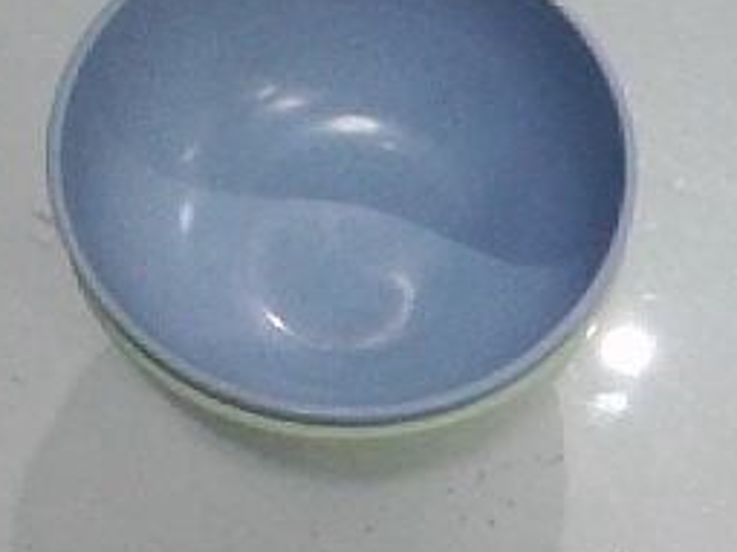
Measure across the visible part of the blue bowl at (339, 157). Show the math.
True size ≈ 13.3 cm
Edge pixels: (50, 170), (628, 170)
Size in the image = 628 - 50 = 578 px
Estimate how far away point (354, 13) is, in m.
0.37
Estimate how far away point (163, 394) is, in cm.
38.1
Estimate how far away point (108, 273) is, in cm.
33.1
